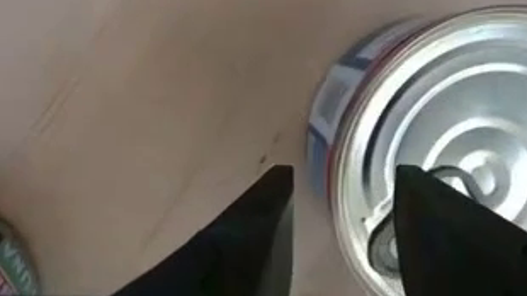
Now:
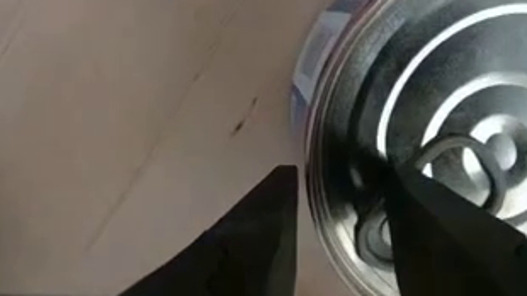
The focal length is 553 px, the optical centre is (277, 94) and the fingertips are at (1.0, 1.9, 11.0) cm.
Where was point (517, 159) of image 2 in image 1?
[496, 186]
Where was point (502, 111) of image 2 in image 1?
[484, 148]
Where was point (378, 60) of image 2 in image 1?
[386, 108]
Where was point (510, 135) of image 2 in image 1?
[490, 167]
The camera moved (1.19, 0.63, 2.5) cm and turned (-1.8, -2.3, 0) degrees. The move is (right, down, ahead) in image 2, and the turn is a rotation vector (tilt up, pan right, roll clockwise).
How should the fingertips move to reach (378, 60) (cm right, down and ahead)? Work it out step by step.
Same point in image 1: (386, 108)
Lens distortion: small
Corrected for the turn = (386, 108) rotated by (1.8, 2.3, 0) degrees = (409, 91)
Parallax in x = 409 - 378 = 31 px
Pixels from centre = 409 - 277 = 132 px
Depth = (focal length * move right - pixels from centre * move ahead) / parallax = (553 * 1.19 - 132 * 2.5) / 31 = (658.07 - 330) / 31 = 328.07 / 31 = 10.6 cm
Right of the camera = (x - centre x) * depth / focal length = (378 - 277) * 10.6 / 553 = 1.9 cm
Down from the camera = (y - centre y) * depth / focal length = (60 - 94) * 10.6 / 553 = -0.7 cm
Offset = (right, down, depth) - fingertips = (1.9, -0.7, 10.6) - (1.0, 1.9, 11.0) = (0.9, -2.6, -0.4) cm
Is that point where the fingertips would close? no
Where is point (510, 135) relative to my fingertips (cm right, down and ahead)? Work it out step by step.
Same point in image 1: (490, 167)
Lens distortion: small, but the shift is too small to rely on once the turn is undone
Estimated depth ~ 10.2 cm
Right of the camera = (x - centre x) * depth / focal length = (510 - 277) * 10.2 / 553 = 4.3 cm
Down from the camera = (y - centre y) * depth / focal length = (135 - 94) * 10.2 / 553 = 0.8 cm
Offset = (right, down, depth) - fingertips = (4.3, 0.8, 10.2) - (1.0, 1.9, 11.0) = (3.3, -1.1, -0.8) cm
Is that point where the fingertips would close? maybe
